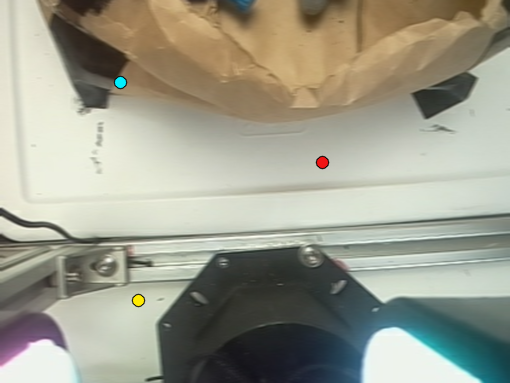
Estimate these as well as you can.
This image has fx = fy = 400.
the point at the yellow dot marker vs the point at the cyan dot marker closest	point at the cyan dot marker
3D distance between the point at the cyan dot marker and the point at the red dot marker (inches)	5.9
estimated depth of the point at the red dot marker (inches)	11.4
